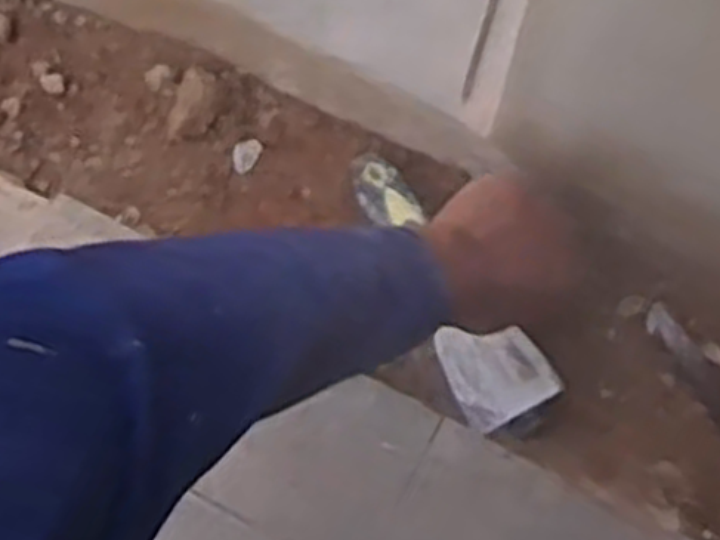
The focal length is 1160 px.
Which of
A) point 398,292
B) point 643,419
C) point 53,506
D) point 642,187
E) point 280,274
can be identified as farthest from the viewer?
point 643,419

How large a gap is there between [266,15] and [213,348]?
400 millimetres

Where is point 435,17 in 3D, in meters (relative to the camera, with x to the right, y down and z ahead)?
(0.046, -0.156, 0.712)

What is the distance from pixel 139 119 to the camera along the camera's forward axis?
2.687 ft

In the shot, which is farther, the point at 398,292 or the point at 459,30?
the point at 459,30

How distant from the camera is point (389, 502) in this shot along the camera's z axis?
2.274 ft

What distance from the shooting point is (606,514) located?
68.1 cm

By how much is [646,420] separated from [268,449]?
0.765 ft

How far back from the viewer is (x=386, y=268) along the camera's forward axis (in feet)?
1.71

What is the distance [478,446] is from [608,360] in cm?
10.2

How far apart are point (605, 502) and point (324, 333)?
0.30 metres

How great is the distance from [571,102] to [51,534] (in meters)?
0.39

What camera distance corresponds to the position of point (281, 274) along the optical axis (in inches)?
16.92

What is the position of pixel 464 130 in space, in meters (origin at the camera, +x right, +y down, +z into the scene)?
(0.064, -0.085, 0.708)

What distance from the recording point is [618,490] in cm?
69.4

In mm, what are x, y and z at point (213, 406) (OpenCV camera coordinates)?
(-48, 45, 386)

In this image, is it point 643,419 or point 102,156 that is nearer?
point 643,419

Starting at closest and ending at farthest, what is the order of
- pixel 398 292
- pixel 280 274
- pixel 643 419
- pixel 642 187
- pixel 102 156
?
pixel 280 274 < pixel 398 292 < pixel 642 187 < pixel 643 419 < pixel 102 156

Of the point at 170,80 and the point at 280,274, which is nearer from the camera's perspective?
the point at 280,274

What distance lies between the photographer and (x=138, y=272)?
388mm

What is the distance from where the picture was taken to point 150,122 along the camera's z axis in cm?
81.6

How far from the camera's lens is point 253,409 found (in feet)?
1.35

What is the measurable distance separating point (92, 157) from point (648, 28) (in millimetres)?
433
